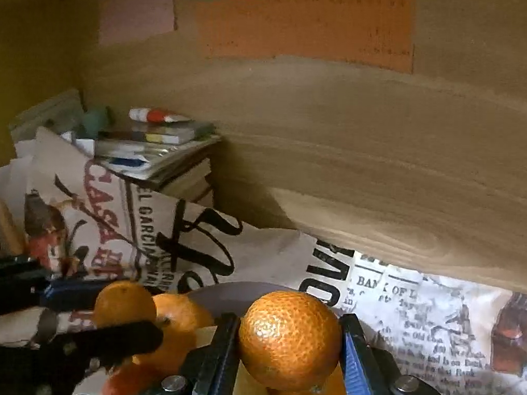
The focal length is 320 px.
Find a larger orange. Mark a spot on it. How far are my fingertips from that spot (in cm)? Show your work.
Where the fingertips would meet: pixel (290, 332), depth ≈ 12.9 cm
Larger orange: pixel (288, 333), depth ≈ 9.7 cm
Forward = object depth - fingertip depth = 9.7 - 12.9 = -3.2 cm
Right of the fingertips ≈ -0.1 cm
Down from the fingertips ≈ -0.9 cm
Distance = sqrt(forward^2 + right^2 + down^2) = sqrt((-3.2)^2 + (-0.1)^2 + (-0.9)^2) = 3.3 cm
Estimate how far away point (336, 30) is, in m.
0.211
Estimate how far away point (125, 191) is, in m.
0.254
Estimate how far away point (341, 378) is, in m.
0.173
